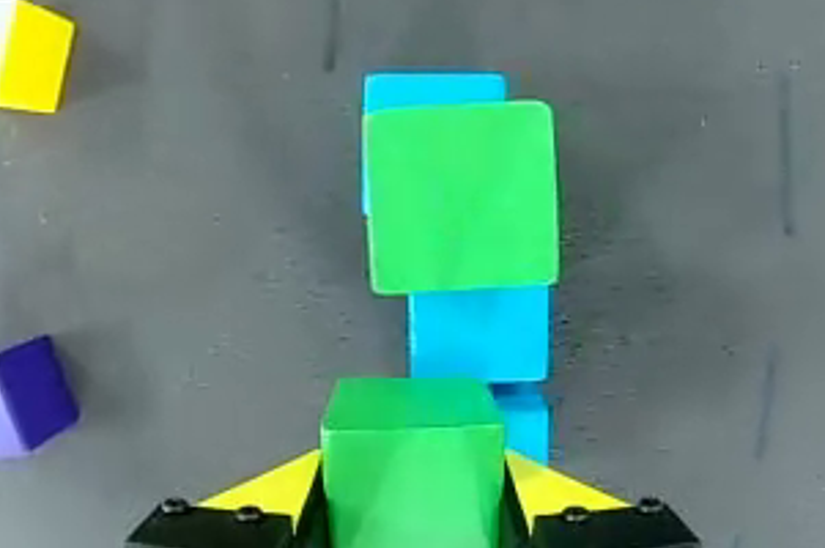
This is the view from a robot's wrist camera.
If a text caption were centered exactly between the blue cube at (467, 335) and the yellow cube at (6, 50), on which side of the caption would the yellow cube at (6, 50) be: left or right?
left

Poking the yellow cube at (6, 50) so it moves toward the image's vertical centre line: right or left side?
left

